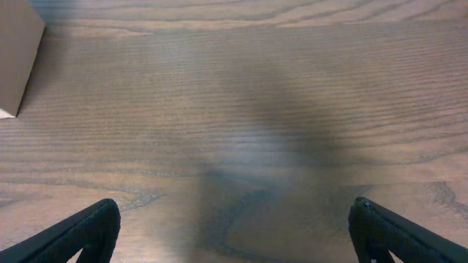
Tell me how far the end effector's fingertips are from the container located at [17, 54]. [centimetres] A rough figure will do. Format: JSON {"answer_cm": 27}
